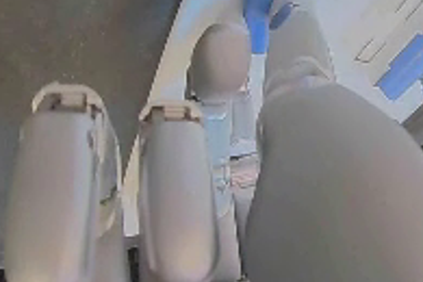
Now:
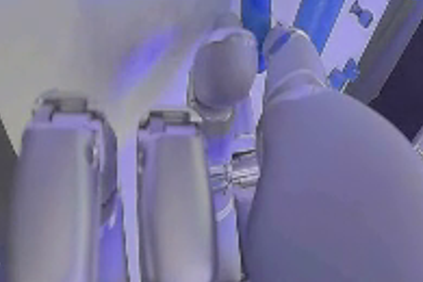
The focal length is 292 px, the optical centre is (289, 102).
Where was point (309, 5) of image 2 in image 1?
[412, 49]
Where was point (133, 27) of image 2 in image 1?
out of view
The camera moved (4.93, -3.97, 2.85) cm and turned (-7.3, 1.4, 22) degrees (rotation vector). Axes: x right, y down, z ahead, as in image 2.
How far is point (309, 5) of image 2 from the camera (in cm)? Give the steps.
In image 1: (412, 49)
Lens distortion: too large to triangulate
Estimated depth ≈ 16.2 cm
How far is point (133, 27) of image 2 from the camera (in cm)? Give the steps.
In image 1: out of view, so can't triangulate
Estimated depth ≈ 10.6 cm
